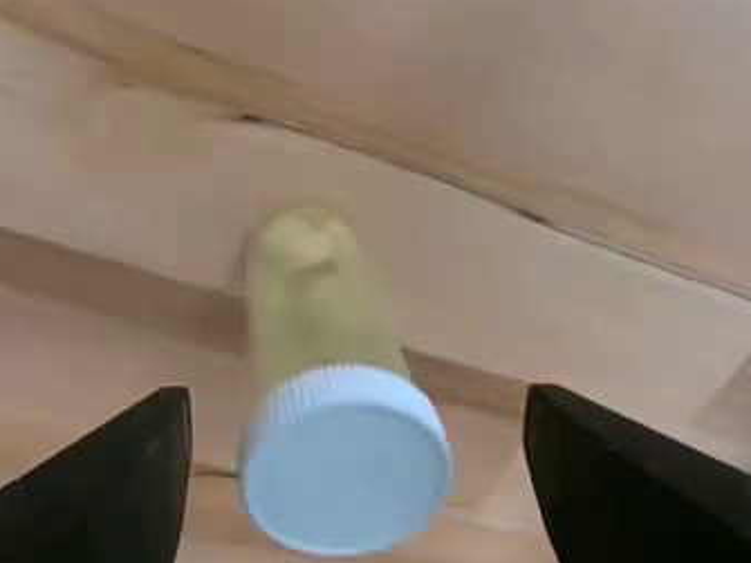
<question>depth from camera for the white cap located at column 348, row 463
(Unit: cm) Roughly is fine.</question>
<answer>9 cm</answer>
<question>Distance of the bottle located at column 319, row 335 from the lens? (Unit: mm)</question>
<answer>100 mm</answer>
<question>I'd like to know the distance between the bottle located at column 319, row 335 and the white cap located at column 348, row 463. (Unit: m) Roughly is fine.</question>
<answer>0.02 m</answer>
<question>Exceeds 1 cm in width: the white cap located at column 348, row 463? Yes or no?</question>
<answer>yes</answer>
